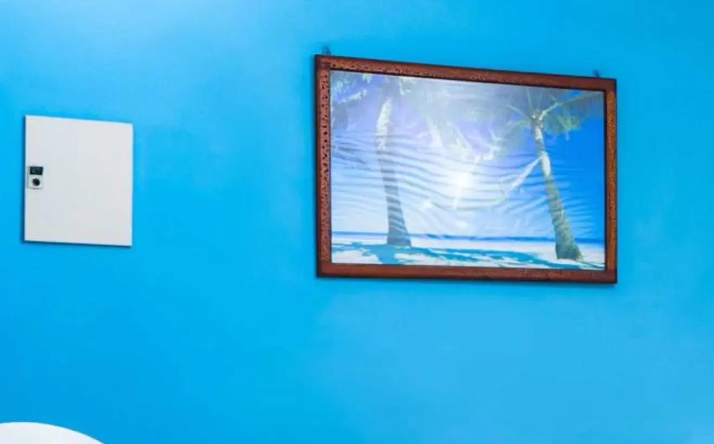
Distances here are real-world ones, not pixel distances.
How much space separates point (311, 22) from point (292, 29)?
2.7 inches

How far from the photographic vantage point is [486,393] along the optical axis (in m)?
3.87

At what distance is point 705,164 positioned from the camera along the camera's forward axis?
4.11 metres

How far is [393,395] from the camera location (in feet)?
12.5

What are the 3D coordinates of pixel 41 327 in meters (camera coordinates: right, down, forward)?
(-0.94, 0.32, 3.57)

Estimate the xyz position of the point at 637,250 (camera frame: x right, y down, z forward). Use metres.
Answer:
(0.99, 0.10, 4.02)

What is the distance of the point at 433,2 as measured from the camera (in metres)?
3.96

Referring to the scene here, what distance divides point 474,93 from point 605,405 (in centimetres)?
117

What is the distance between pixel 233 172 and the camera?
3.76m

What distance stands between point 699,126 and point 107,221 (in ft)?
6.81

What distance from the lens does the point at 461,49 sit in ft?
13.0

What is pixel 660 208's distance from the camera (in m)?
4.06

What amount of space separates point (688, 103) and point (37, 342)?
7.71 ft

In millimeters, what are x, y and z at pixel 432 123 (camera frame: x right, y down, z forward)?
(254, -326, 3889)

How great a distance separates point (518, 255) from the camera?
3918 mm

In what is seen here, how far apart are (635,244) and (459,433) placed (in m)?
0.92

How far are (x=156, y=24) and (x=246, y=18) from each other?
0.28 metres

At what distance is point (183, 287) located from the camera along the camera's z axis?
12.1 ft
